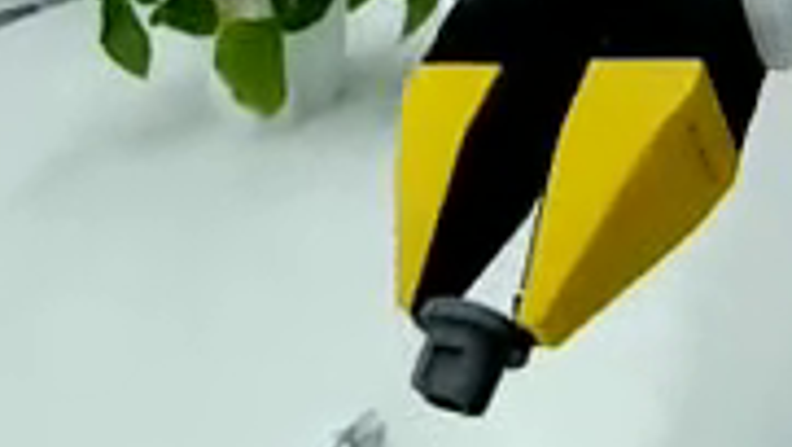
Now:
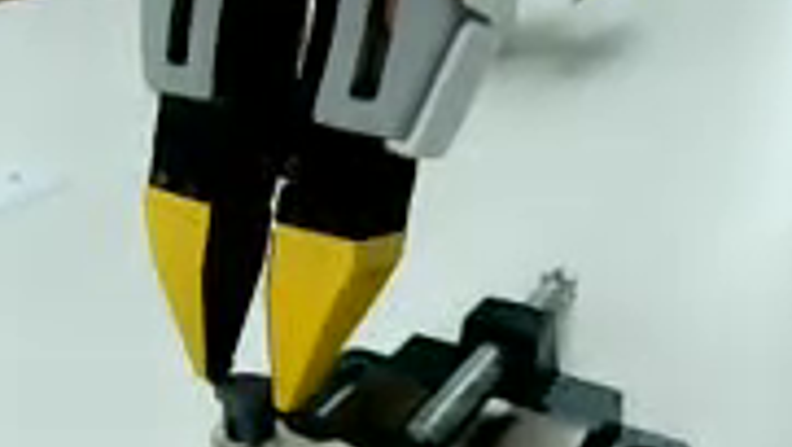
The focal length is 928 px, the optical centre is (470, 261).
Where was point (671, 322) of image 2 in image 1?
[484, 438]
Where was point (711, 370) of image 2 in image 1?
out of view
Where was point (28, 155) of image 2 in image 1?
out of view
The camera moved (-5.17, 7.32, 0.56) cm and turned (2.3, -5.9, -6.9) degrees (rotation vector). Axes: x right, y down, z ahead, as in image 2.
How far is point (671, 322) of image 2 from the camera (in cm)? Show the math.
In image 1: (484, 438)
Lens distortion: small
Corrected for the turn = (484, 438) rotated by (-2.3, 5.9, 6.9) degrees = (556, 484)
Disparity in y = 484 - 322 = 162 px
Pixels from centre = 484 - 261 = 223 px
Depth = (focal length × move down - pixels from centre × move ahead) / disparity = (928 × 7.32 - 223 × 0.56) / 162 = (6792.96 - 124.88) / 162 = 6668.08 / 162 = 41.2 cm
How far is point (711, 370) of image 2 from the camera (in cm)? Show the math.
In image 1: out of view, so can't triangulate
Depth ≈ 37.1 cm
